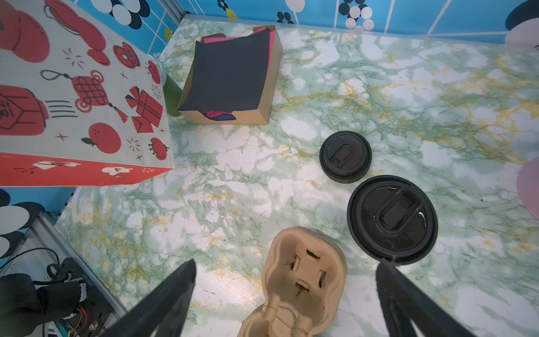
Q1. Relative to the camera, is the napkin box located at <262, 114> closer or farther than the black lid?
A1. farther

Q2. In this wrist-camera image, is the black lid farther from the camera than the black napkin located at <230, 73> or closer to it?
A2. closer

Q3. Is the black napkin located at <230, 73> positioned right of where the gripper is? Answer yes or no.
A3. no

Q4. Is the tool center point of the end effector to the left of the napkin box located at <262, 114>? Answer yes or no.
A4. no

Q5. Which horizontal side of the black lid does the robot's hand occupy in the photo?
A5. left

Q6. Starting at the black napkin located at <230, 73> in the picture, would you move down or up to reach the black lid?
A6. down

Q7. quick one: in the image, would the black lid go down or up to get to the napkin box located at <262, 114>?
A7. up

